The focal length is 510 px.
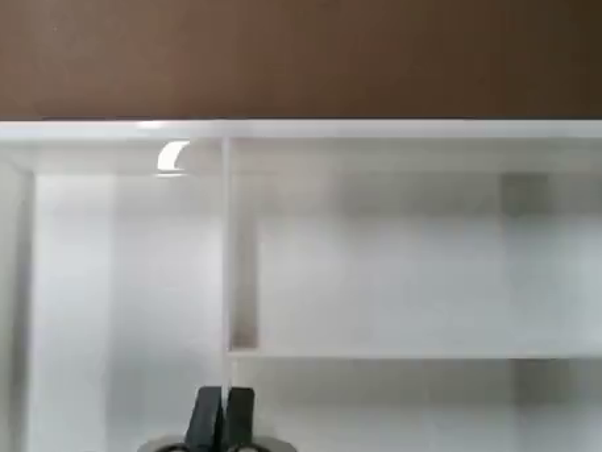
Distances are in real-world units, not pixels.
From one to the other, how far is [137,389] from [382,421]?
0.292ft

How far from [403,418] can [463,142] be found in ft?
0.326

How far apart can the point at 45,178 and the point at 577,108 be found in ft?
0.722

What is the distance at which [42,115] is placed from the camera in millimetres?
193

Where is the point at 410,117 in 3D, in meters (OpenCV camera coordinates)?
(0.045, -0.044, 0.218)

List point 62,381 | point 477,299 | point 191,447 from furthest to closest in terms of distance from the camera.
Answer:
1. point 477,299
2. point 62,381
3. point 191,447

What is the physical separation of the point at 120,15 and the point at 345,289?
0.143m

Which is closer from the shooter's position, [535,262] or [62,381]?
[62,381]

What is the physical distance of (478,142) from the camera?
178mm

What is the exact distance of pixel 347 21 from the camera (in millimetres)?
222

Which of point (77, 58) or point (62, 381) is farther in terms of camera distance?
point (77, 58)

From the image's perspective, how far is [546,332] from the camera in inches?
7.77

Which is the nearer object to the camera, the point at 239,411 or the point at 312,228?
the point at 239,411

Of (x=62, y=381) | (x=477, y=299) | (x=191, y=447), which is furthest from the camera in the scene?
(x=477, y=299)

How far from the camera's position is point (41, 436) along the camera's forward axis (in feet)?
0.552

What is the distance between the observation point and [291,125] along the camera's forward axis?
169 millimetres

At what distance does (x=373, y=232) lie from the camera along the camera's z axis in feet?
0.639

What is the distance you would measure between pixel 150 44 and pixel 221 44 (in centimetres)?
2.9

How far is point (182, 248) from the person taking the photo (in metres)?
0.184

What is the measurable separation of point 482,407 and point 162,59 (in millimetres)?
182

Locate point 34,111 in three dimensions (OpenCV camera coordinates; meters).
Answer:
(-0.104, -0.045, 0.193)

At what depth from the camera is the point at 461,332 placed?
195 millimetres

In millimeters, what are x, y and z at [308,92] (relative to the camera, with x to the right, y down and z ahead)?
(3, -54, 213)
